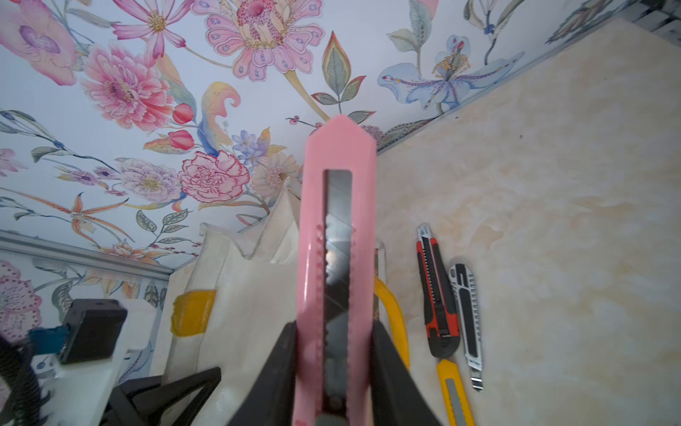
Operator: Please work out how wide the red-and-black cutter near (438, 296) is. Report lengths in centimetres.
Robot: 3.6 cm
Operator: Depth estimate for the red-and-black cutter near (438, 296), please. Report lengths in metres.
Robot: 0.316 m
